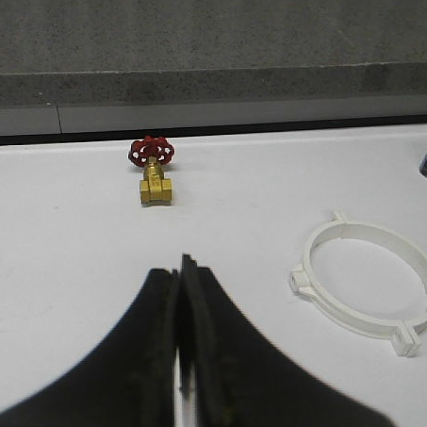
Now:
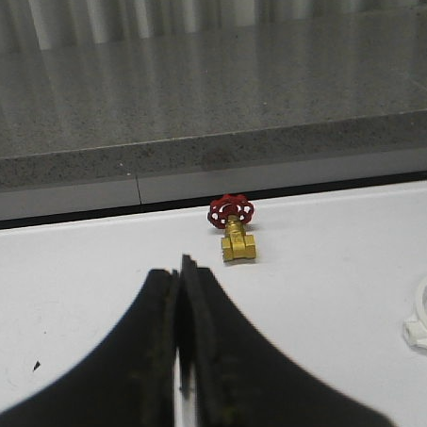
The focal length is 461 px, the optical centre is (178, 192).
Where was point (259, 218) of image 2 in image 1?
[178, 157]
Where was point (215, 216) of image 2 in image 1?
[136, 155]
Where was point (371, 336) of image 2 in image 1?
[263, 282]
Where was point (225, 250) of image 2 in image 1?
[143, 192]
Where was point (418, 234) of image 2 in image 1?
[318, 184]
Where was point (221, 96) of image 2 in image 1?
[151, 23]
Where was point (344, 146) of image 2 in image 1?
[265, 93]
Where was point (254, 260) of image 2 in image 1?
[169, 203]
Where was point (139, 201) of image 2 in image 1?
[59, 130]
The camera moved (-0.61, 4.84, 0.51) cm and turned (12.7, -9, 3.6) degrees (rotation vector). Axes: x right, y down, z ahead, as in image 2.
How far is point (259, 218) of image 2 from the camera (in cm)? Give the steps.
In image 1: (178, 157)
Lens distortion: small
Without the rotation = (178, 157) rotated by (-12.7, 9, -3.6) degrees = (253, 258)
Disparity in y = 258 - 218 = 40 px
Pixels from centre = 258 - 192 = 66 px
Depth = (focal length * move down - pixels from centre * move ahead) / disparity = (461 * 4.84 - 66 * 0.51) / 40 = (2231.24 - 33.66) / 40 = 2197.58 / 40 = 54.9 cm
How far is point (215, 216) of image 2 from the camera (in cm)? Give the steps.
In image 1: (136, 155)
Lens distortion: small
Without the rotation = (136, 155) rotated by (-12.7, 9, -3.6) degrees = (210, 258)
Disparity in y = 258 - 216 = 42 px
Pixels from centre = 258 - 192 = 66 px
Depth = (focal length * move down - pixels from centre * move ahead) / disparity = (461 * 4.84 - 66 * 0.51) / 42 = (2231.24 - 33.66) / 42 = 2197.58 / 42 = 52.3 cm
